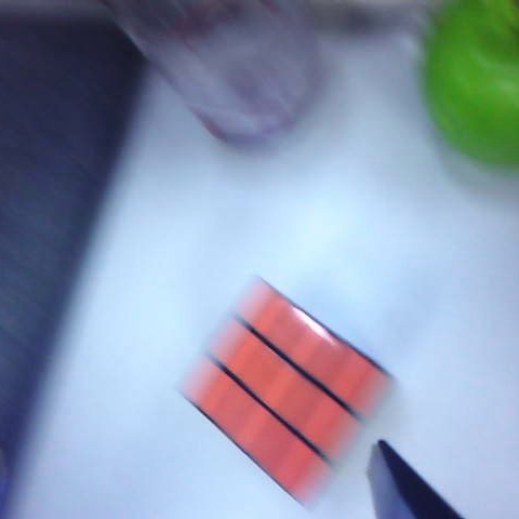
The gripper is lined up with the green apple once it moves 4.1 in right and 2.0 in up.
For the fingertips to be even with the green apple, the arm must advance 5.4 in.
